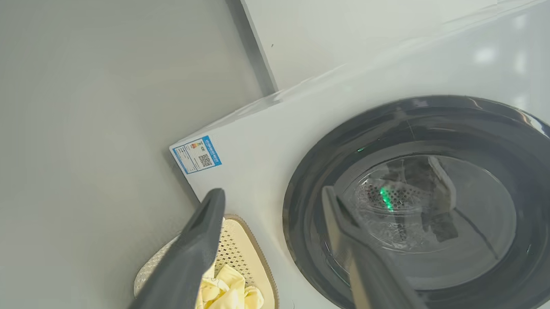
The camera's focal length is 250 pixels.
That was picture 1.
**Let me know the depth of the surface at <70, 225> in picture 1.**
That's 0.365 m.

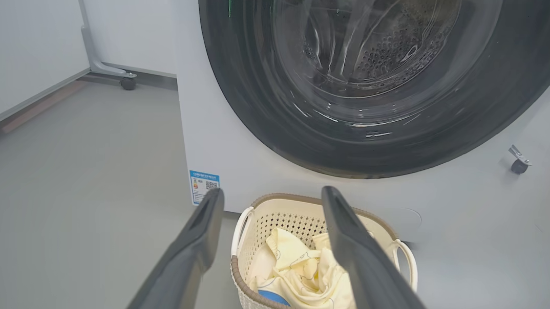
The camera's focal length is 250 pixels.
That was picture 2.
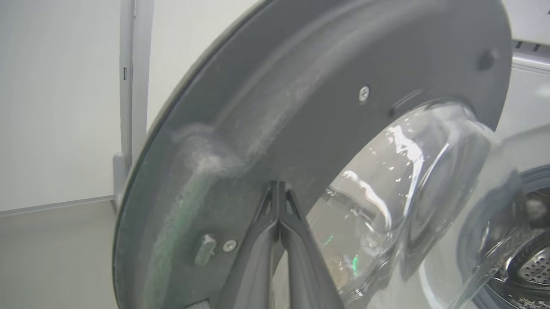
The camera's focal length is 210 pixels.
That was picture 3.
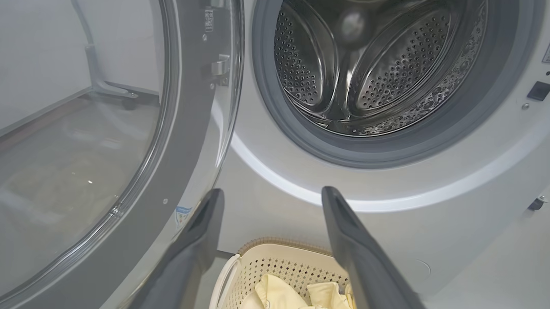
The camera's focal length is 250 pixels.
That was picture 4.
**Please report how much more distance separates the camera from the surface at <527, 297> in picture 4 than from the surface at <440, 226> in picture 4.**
About 0.169 m further away.

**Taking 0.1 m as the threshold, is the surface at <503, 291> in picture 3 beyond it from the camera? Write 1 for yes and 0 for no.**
1

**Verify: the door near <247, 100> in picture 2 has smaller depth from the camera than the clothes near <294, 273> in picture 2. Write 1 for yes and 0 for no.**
1

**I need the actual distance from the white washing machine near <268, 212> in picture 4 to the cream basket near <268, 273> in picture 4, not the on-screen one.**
Around 0.125 m.

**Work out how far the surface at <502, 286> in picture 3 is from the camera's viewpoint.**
Roughly 0.324 m.

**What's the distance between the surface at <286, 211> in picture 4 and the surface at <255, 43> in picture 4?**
Straight line: 0.262 m.

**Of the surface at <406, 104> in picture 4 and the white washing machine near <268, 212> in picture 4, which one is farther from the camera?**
I'd go with the white washing machine near <268, 212> in picture 4.

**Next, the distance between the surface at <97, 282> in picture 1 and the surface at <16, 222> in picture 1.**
Looks like 0.145 m.

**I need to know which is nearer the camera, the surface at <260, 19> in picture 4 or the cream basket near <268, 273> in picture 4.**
That's the surface at <260, 19> in picture 4.

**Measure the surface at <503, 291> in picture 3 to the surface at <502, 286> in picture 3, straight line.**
roughly 0.008 m

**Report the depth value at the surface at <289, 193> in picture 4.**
0.398 m.

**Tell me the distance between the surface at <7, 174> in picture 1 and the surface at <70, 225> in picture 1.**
Roughly 0.108 m in a straight line.

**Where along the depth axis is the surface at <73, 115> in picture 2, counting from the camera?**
Approximately 0.828 m.

